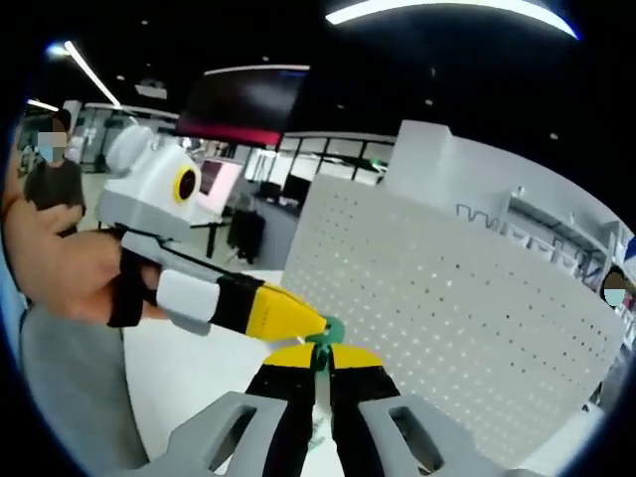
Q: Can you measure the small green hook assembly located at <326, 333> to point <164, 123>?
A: Around 6.18m.
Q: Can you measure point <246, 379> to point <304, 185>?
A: Around 2.68m.
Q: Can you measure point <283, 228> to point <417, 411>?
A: Around 2.44m.
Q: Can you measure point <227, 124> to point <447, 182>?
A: Around 2.64m.
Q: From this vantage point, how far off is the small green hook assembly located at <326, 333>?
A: Around 0.12m.
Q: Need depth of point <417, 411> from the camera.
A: Around 0.04m.
